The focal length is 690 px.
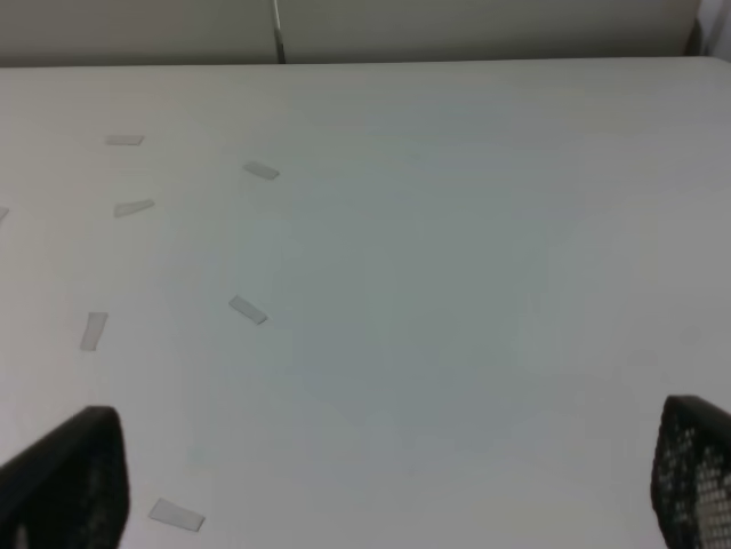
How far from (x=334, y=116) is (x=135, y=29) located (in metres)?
0.232

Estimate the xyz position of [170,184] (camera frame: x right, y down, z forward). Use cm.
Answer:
(-16.1, -7.4, 57.0)

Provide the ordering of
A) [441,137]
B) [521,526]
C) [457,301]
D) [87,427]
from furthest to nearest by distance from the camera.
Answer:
[441,137], [457,301], [521,526], [87,427]

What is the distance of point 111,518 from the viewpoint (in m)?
0.117

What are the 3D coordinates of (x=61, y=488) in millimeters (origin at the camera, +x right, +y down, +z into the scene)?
(-44, 31, 101)

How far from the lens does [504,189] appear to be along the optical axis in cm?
55.6

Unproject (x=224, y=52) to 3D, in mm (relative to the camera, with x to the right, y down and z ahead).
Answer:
(-146, -226, 711)

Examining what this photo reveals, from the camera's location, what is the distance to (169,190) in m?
0.565

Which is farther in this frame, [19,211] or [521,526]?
[19,211]

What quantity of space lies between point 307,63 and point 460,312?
1.206 feet

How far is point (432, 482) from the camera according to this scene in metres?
0.394

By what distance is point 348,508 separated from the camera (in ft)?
1.265

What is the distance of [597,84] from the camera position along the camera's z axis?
2.124 feet

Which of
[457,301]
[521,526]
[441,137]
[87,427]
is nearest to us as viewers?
[87,427]

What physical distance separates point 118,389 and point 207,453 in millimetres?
77

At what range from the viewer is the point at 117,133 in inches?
24.29

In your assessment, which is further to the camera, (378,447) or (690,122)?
(690,122)

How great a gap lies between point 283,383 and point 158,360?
0.086 m

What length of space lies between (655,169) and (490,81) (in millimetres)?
175

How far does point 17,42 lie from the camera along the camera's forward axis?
70.5cm

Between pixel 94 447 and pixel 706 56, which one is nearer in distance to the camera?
pixel 94 447

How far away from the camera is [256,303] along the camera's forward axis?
0.484m

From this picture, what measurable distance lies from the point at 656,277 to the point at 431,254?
6.20 inches
